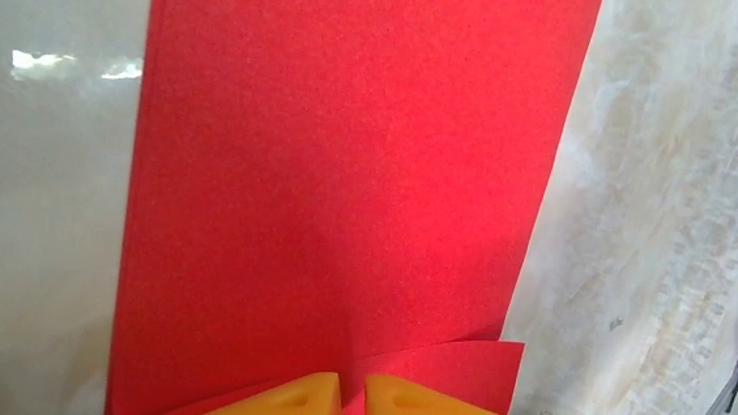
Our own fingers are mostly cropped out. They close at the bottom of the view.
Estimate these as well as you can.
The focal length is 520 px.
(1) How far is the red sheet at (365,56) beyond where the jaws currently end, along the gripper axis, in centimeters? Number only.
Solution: 0.9
